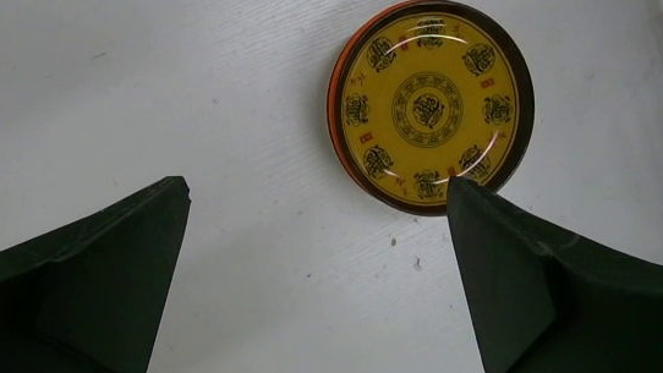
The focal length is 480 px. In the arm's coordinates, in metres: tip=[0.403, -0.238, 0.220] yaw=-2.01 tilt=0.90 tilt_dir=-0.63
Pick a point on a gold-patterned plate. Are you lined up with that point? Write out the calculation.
Gold-patterned plate: pixel (431, 102)
Going straight down, the gripper lands at: (262, 154)
Error right in the image ≈ 0.118 m
Error up in the image ≈ 0.036 m
Image right, in the arm's axes = (cos(yaw), sin(yaw)) = (cos(-2.01), sin(-2.01)) = (-0.425, -0.905)
Image up, in the arm's axes = (-sin(yaw), cos(yaw)) = (0.905, -0.425)
Move = error right * image right + error up * image up = 0.118 * (-0.425, -0.905) + 0.036 * (0.905, -0.425) = (-0.018, -0.122) m
Target = tip + move = (0.403, -0.238) + (-0.018, -0.122) = (0.385, -0.360) m
Length of the move = sqrt((-0.018)^2 + (-0.122)^2) = 0.123 m
Lined up (within 0.02 m)? 0.123 >= 0.02, so no
